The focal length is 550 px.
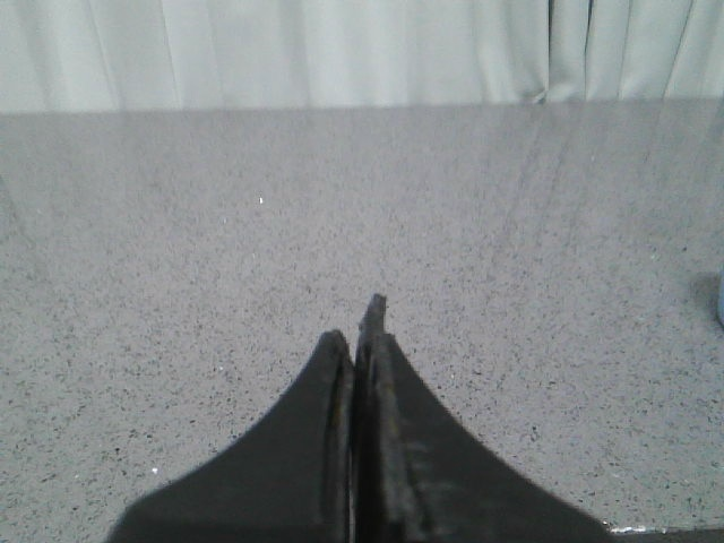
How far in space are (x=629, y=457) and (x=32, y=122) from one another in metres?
0.81

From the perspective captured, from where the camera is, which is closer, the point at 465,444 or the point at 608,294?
the point at 465,444

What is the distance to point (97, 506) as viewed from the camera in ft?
0.96

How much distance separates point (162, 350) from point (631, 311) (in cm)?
34.5

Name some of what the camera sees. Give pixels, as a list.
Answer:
- blue cup (722,299)

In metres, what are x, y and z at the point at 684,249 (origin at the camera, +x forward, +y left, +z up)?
(0.489, -0.282, -0.003)

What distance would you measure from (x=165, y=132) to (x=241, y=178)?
0.591 feet

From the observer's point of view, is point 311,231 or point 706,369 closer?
point 706,369

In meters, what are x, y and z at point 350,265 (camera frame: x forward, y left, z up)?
(0.476, 0.011, -0.016)

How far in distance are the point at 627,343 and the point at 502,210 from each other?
19.7 cm

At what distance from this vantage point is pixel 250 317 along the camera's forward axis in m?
0.42

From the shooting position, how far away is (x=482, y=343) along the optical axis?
0.39m

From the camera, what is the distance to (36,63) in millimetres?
769

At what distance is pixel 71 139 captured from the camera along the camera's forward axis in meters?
0.72

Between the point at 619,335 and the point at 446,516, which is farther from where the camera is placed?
the point at 619,335

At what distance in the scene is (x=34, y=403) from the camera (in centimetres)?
35.2

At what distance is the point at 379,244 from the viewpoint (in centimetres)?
50.3

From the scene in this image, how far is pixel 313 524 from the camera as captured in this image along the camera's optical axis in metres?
0.06
